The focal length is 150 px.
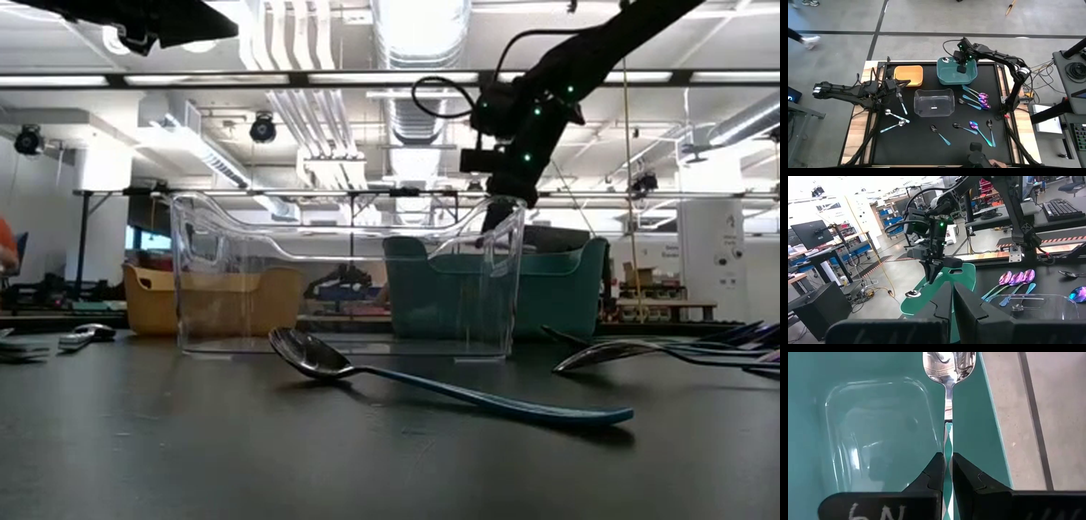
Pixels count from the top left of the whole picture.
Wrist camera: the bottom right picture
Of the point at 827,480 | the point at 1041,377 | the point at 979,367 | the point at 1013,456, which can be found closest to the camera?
the point at 979,367

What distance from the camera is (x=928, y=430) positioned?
0.238 meters

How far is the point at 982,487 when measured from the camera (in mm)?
60

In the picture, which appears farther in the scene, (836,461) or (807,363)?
(836,461)

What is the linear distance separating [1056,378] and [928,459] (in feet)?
5.879

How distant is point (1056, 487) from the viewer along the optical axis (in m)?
1.302

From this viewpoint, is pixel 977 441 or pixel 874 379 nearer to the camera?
pixel 977 441

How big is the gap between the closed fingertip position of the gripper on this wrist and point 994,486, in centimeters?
5.0

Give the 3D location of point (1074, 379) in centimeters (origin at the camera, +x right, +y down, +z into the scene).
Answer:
(138.2, -55.9, 150.1)

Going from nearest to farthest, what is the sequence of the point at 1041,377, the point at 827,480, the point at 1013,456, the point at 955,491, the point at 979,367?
the point at 955,491 < the point at 979,367 < the point at 827,480 < the point at 1013,456 < the point at 1041,377

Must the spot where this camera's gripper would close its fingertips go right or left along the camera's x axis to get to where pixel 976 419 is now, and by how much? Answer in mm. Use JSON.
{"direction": "right", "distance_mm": 32}

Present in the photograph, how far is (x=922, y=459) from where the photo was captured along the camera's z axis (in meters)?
0.231

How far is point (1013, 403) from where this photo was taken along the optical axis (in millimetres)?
1290

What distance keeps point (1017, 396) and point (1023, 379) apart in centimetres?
19.6

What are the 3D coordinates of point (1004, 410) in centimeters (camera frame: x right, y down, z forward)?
(57.4, -20.7, 126.0)

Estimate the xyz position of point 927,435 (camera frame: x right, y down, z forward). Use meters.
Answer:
(-0.013, 0.000, 0.237)

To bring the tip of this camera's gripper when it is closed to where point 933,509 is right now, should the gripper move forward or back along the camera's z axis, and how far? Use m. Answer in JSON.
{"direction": "back", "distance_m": 0.073}

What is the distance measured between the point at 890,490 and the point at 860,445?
0.075 metres

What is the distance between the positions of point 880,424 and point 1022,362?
5.173ft

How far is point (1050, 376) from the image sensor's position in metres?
1.433

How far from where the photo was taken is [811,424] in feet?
0.555

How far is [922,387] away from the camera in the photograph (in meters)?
0.238

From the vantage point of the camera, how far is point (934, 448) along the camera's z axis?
238mm

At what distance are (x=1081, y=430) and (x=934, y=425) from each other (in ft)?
6.100

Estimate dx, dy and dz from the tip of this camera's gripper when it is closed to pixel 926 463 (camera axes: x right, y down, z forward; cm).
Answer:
(-2.4, 2.5, 12.3)

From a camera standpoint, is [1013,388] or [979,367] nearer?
[979,367]

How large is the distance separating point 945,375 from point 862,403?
0.510ft
